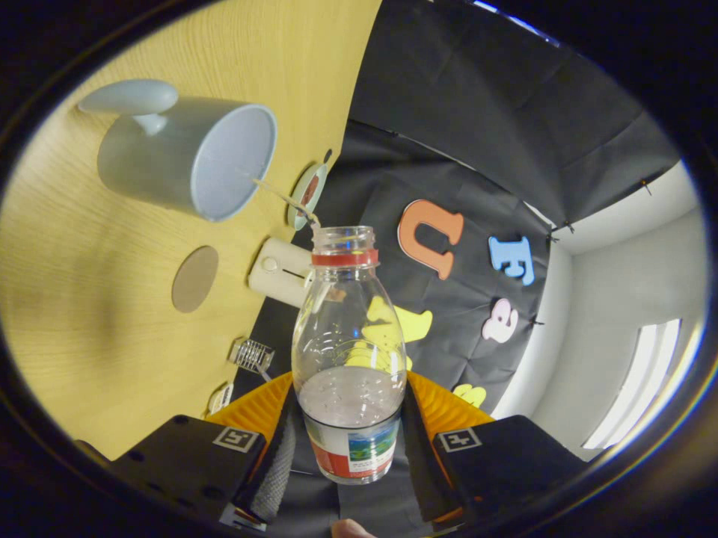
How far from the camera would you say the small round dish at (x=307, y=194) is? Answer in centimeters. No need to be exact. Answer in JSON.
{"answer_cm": 56}
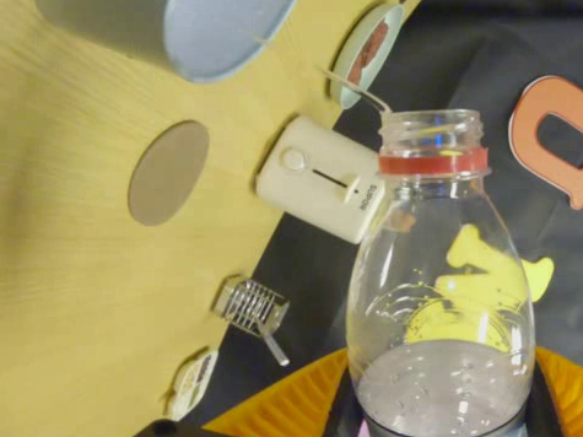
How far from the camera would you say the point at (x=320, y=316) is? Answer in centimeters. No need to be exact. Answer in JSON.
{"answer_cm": 85}
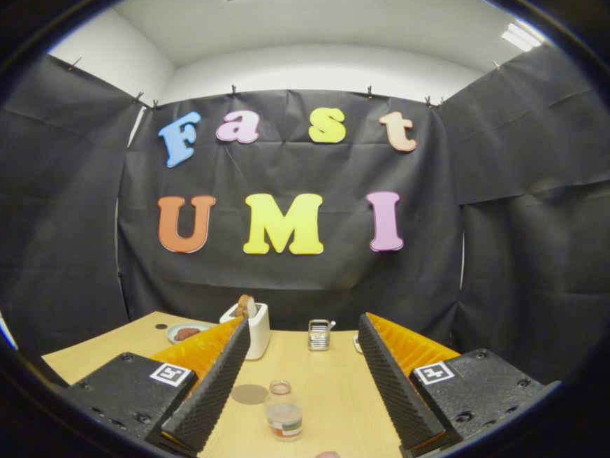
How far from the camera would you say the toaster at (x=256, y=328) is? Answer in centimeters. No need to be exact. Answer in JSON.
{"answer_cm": 61}
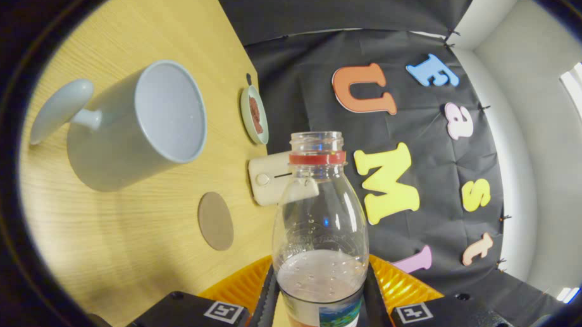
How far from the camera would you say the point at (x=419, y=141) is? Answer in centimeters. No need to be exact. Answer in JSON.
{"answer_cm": 86}
